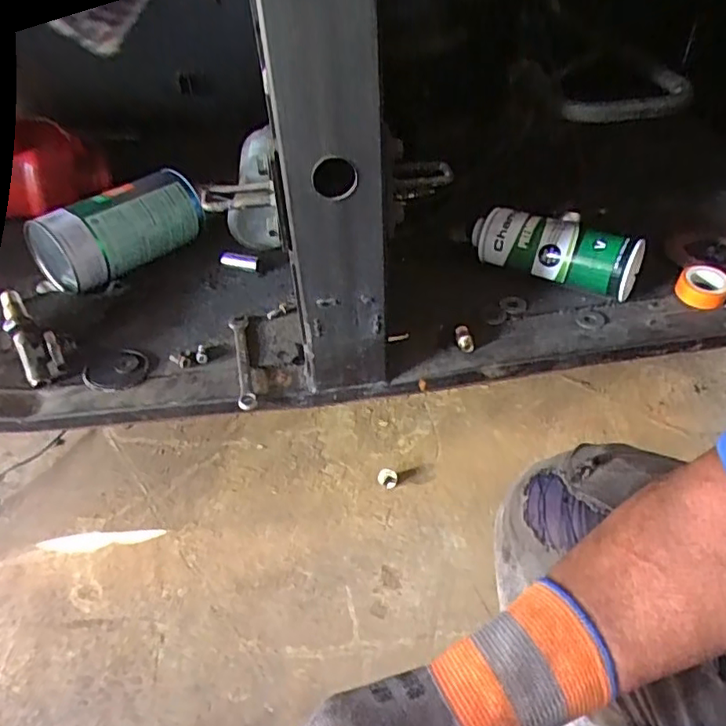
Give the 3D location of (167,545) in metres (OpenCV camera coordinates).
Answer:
(-0.280, 0.261, 0.860)

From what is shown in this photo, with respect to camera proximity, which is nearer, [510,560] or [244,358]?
[510,560]

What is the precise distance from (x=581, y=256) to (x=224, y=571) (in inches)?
24.12

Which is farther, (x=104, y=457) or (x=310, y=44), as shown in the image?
(x=104, y=457)

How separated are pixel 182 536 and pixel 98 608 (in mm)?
136

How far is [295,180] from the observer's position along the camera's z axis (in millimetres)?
395

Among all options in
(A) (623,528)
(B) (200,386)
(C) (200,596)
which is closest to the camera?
(A) (623,528)

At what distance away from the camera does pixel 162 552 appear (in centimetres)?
85.3

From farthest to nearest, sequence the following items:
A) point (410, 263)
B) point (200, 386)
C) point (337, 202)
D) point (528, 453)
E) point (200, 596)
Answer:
point (528, 453)
point (200, 596)
point (410, 263)
point (200, 386)
point (337, 202)

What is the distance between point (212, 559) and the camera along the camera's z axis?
0.841 m

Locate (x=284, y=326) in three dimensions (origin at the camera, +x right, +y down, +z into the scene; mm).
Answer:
(-82, -38, 620)

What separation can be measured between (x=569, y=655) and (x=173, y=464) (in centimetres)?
79.1

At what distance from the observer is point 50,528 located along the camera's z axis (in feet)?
2.871

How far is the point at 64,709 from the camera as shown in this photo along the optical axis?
70.6 centimetres

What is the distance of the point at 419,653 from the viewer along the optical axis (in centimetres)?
74.7

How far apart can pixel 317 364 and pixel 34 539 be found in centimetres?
60.2

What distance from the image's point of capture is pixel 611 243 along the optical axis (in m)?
0.579

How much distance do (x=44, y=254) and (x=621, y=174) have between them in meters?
0.646

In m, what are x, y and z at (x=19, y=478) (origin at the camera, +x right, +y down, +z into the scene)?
(-0.540, 0.182, 0.946)

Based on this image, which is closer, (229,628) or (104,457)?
(229,628)

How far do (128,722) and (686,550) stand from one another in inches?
26.20

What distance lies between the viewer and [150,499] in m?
0.914

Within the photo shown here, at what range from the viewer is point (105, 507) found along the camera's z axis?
35.69 inches
